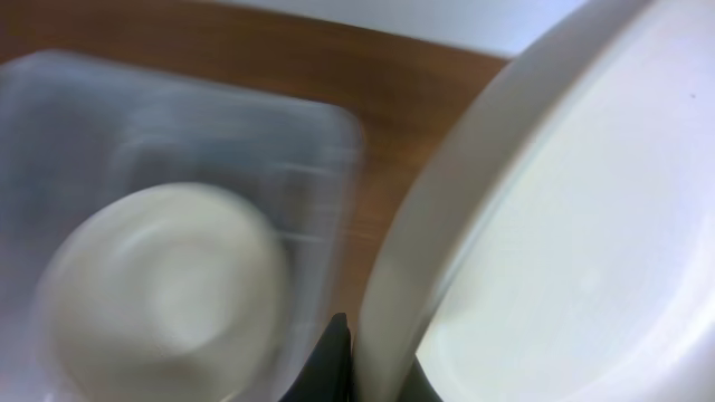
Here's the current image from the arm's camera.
the spot at pixel <213, 180> camera range (cm): 39.4
farther object (the spot at pixel <221, 381> | the spot at pixel <292, 160>): spot at pixel <292, 160>
depth to the spot at pixel <55, 108> (cm): 33.9
farthest of the spot at pixel <329, 366> and the spot at pixel <69, 344>: spot at pixel <69, 344>
Euclidean the spot at pixel <329, 366>–the spot at pixel <55, 108> (cm): 40.6
